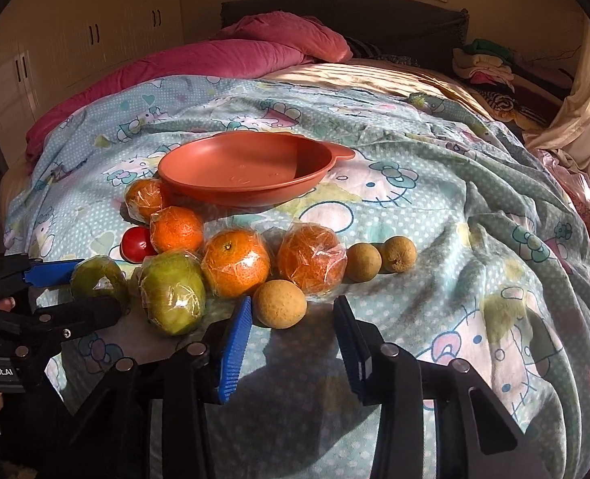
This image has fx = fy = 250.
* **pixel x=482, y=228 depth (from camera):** 168 mm
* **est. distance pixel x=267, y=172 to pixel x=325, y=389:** 182 mm
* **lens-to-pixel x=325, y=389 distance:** 94 mm
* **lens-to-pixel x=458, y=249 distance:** 150 mm
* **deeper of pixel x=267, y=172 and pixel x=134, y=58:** pixel x=134, y=58
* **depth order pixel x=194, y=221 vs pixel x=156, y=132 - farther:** pixel x=156, y=132
